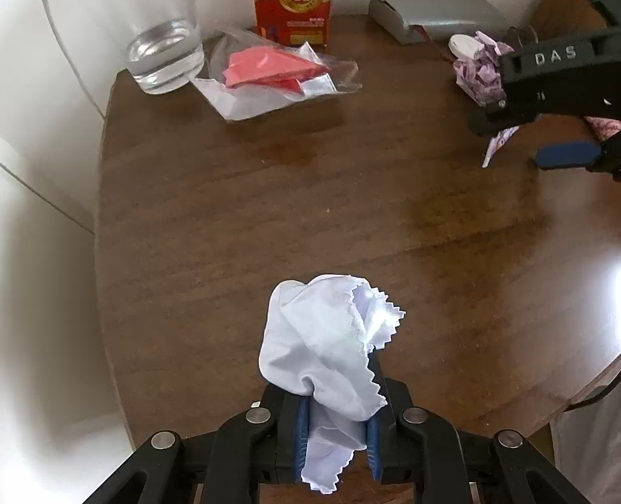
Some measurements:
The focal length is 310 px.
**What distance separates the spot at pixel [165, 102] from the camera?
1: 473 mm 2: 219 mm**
2

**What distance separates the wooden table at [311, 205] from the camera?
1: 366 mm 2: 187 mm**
2

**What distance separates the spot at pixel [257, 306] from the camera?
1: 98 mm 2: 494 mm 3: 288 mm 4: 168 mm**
4

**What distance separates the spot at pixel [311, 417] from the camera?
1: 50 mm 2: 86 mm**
2

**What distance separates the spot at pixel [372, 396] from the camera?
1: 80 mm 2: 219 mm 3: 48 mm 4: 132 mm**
1

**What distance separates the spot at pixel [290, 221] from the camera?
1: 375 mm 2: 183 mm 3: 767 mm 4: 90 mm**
2

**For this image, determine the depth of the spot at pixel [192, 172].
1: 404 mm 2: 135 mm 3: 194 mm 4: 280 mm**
3

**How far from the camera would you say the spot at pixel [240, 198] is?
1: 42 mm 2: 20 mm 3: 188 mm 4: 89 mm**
3

